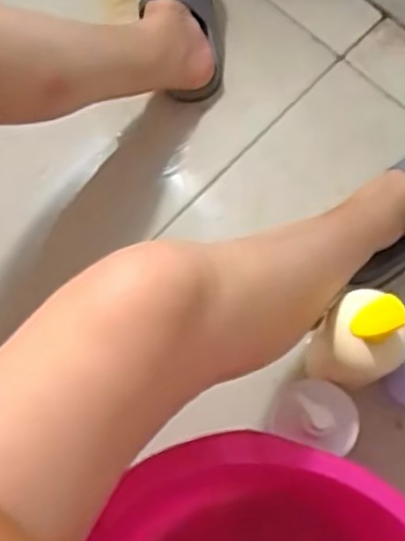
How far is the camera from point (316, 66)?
3.037 feet

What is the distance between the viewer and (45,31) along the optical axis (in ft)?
2.108

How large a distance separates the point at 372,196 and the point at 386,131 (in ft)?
0.737

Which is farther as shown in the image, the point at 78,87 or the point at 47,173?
the point at 47,173

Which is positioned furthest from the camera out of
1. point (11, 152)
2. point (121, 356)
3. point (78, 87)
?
point (11, 152)

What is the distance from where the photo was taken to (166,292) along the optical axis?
1.404 ft

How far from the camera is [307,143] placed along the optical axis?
0.904 metres

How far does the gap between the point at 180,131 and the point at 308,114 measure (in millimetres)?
179

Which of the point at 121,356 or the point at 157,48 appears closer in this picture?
the point at 121,356

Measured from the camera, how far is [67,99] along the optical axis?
2.257 ft

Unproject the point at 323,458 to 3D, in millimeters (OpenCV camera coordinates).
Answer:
(107, 165, 590)

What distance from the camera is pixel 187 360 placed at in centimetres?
43.9

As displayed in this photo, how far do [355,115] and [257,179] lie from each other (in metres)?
0.165

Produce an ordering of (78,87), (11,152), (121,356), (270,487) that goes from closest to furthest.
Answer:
(121,356)
(78,87)
(270,487)
(11,152)

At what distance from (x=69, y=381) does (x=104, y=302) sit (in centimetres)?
5.1

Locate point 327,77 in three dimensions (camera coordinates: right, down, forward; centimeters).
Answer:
(17.1, -26.5, 90.1)

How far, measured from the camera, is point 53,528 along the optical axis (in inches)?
15.29

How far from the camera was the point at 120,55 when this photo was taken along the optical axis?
0.732 meters

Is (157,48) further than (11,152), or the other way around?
(11,152)

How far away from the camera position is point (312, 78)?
0.908 meters

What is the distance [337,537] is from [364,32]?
0.671m

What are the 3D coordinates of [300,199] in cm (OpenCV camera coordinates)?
(13.7, -9.9, 91.9)

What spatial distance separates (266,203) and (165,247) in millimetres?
488
